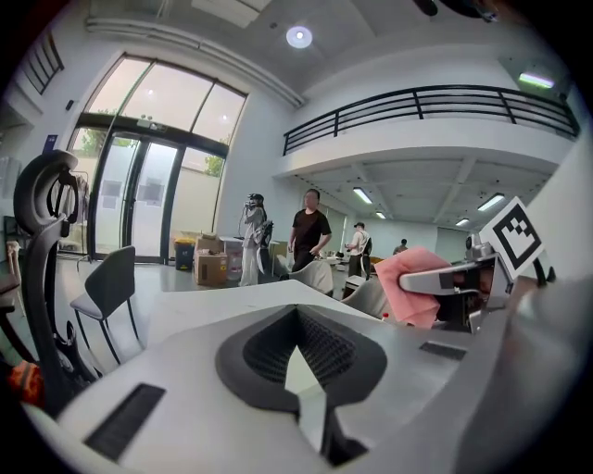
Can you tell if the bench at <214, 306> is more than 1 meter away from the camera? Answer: nope
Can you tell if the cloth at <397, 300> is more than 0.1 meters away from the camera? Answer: yep
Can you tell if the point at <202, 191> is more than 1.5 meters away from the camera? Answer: yep
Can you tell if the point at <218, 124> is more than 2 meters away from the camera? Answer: yep
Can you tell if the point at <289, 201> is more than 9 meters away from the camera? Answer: nope
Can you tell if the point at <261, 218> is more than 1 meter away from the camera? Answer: yep
